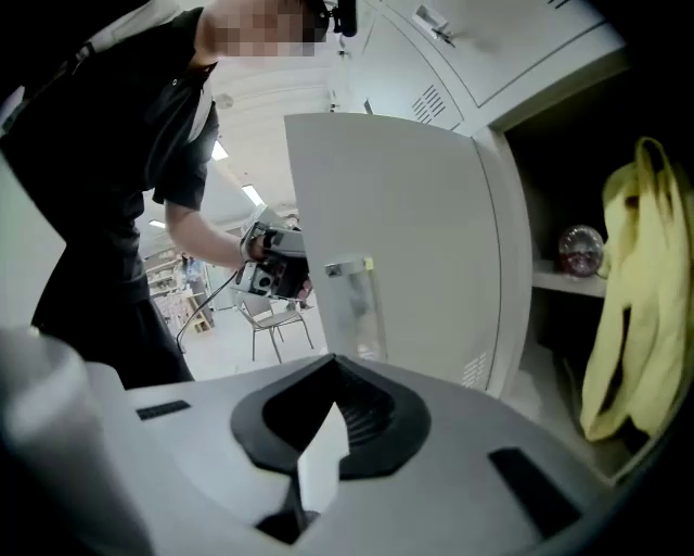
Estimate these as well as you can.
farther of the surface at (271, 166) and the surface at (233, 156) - The surface at (271, 166)
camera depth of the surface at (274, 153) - 2.42 metres
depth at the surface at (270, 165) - 2.74 metres
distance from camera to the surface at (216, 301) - 4.30 metres
